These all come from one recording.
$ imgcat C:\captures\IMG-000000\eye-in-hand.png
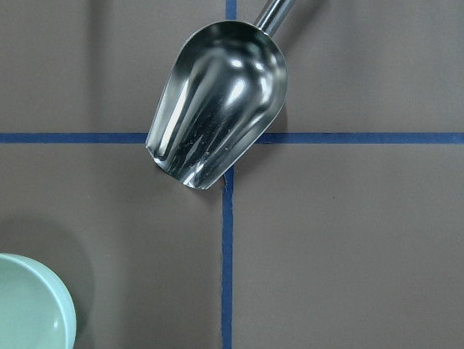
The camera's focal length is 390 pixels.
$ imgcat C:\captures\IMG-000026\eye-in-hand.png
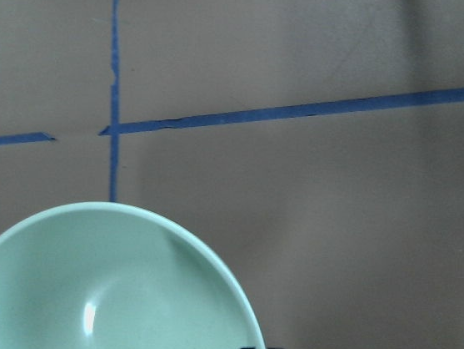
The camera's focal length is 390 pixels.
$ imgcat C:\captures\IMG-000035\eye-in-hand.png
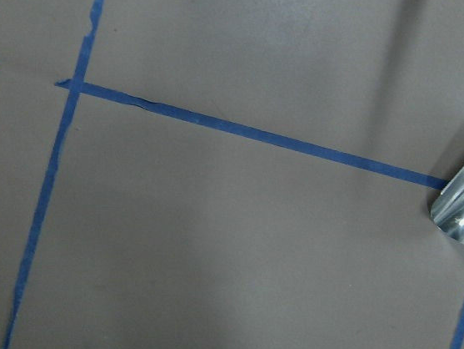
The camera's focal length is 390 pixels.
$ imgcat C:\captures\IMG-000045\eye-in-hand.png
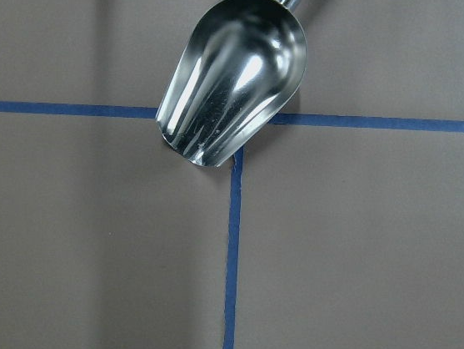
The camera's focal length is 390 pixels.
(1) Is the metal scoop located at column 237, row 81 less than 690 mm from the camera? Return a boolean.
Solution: true
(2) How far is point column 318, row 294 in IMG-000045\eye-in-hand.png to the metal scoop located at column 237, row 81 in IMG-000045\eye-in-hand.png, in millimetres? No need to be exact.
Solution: About 202 mm.
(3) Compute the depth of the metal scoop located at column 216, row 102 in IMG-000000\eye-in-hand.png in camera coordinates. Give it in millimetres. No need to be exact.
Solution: The camera is 338 mm from the metal scoop located at column 216, row 102 in IMG-000000\eye-in-hand.png.
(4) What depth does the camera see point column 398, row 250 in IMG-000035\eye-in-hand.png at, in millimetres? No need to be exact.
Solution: The camera is 360 mm from point column 398, row 250 in IMG-000035\eye-in-hand.png.
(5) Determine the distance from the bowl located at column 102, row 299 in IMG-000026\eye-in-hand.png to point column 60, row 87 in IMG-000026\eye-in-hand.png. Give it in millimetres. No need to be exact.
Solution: About 286 mm apart.
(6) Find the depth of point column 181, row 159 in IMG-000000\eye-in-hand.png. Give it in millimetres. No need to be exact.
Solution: Depth: 351 mm.
